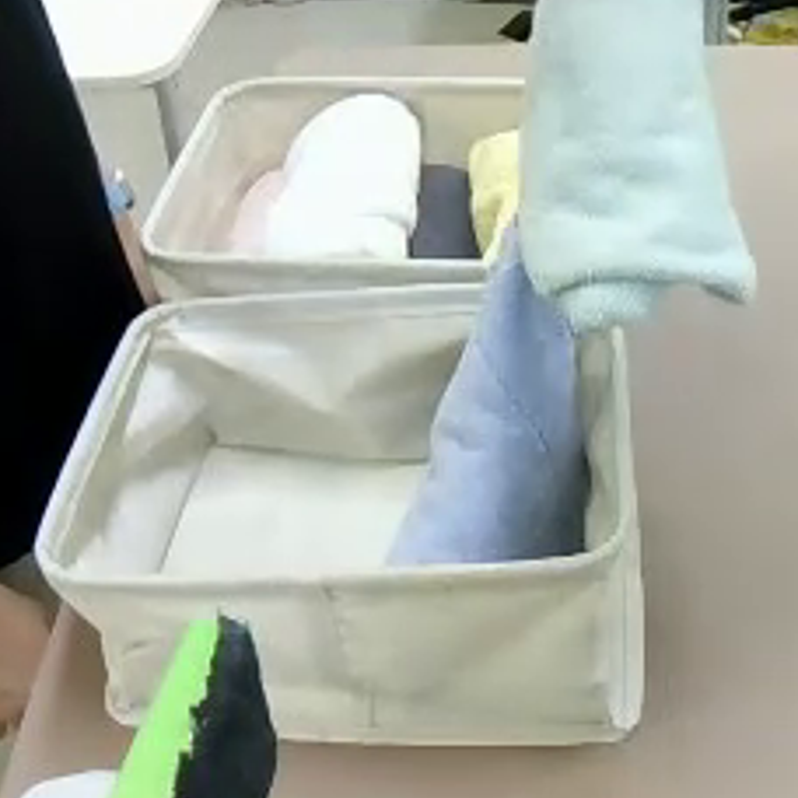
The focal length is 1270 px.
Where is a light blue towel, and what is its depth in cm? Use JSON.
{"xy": [505, 477], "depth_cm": 61.1}
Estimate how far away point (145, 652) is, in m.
0.584
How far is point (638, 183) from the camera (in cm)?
46.6
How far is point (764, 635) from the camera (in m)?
0.668
